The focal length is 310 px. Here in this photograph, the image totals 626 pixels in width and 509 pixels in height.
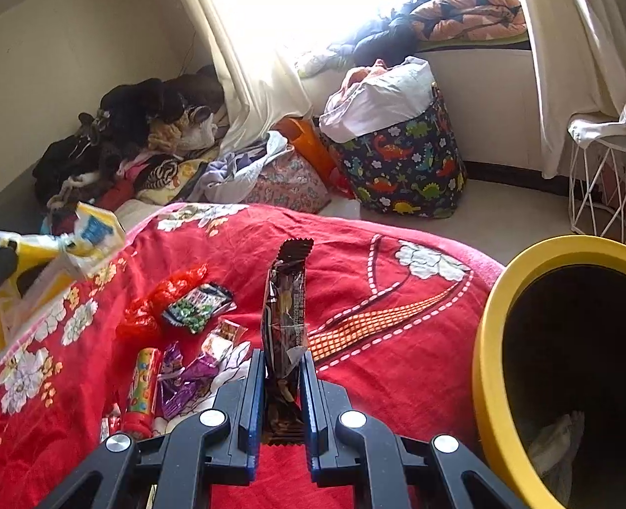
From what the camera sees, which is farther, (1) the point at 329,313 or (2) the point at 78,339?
(2) the point at 78,339

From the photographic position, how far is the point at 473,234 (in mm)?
1057

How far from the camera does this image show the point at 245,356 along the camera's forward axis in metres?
0.264

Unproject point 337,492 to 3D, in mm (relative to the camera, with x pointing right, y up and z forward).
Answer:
(20, -147, 147)

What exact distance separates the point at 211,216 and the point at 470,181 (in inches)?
49.48

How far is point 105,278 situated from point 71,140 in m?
1.567

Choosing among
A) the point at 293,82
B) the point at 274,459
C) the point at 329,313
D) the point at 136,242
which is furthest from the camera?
the point at 293,82

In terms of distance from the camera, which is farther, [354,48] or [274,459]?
[354,48]

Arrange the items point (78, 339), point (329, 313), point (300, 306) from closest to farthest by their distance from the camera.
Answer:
1. point (300, 306)
2. point (329, 313)
3. point (78, 339)

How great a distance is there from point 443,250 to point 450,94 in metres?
1.190

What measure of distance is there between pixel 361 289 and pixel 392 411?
4.76 inches

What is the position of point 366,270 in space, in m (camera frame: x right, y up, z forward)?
(0.053, -0.015, 0.300)

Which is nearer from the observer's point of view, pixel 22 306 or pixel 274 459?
pixel 22 306

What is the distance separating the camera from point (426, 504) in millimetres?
54

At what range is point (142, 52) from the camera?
5.980 ft

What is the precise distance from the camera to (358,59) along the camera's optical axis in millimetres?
1243

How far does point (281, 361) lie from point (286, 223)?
1.074 feet

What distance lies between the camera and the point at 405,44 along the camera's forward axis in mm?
1052

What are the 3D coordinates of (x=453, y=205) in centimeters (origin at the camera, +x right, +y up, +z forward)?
(58.9, 21.5, 117.2)

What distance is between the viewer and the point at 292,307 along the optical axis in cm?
11.5

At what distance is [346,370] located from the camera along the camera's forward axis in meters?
0.222

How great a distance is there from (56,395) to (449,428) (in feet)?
1.581

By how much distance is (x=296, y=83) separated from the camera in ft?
4.916
